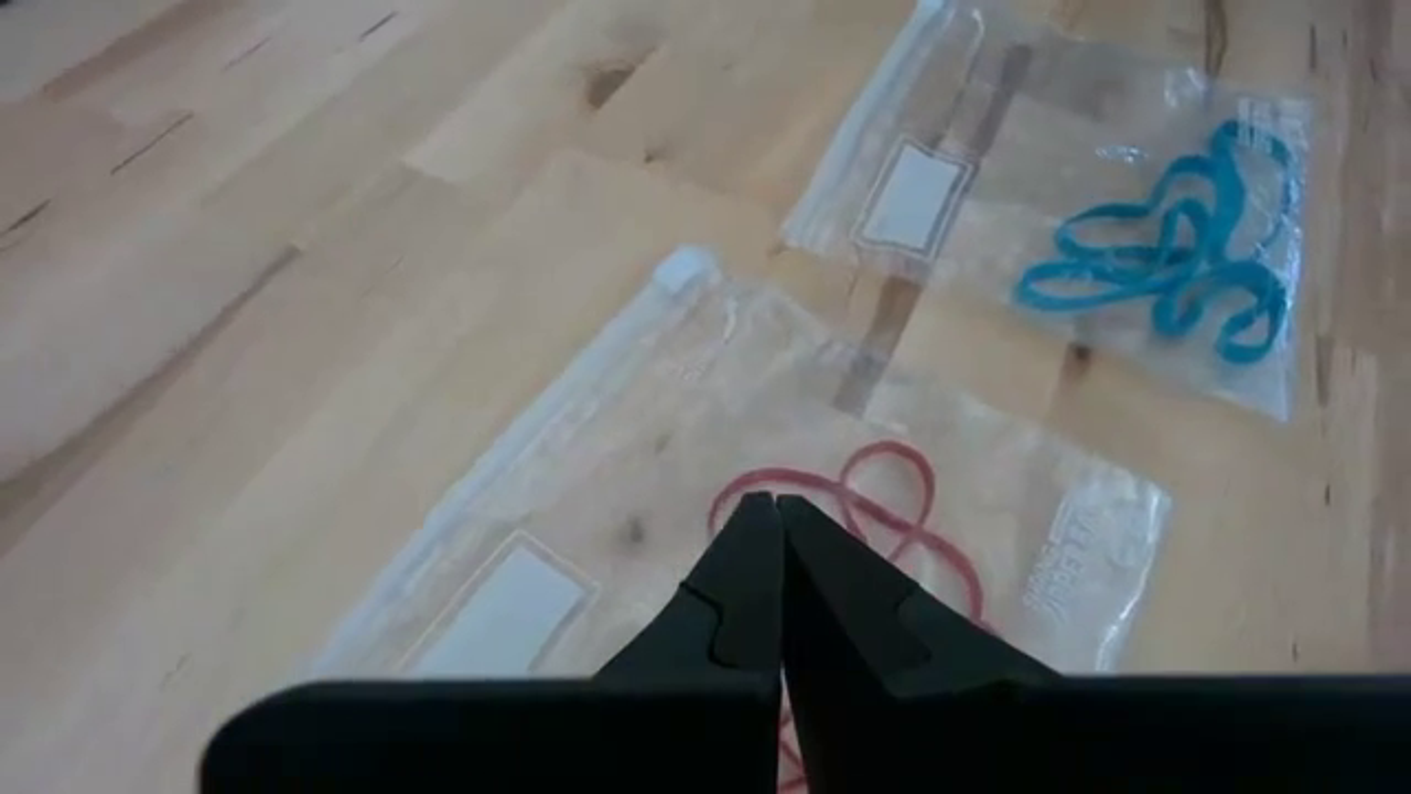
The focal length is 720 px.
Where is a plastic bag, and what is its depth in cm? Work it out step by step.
Location: (1050, 175)
Edges: (855, 106), (1300, 263)
Span in the image = sqrt((1300 - 855)**2 + (263 - 106)**2) = 472 px
Actual span ~ 16.1 cm
Distance from the camera = focal length * actual span / span in the image = 720 * 16.1 / 472 = 24.6 cm
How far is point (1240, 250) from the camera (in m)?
0.240
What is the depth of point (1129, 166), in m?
0.259
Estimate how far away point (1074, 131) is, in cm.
26.7
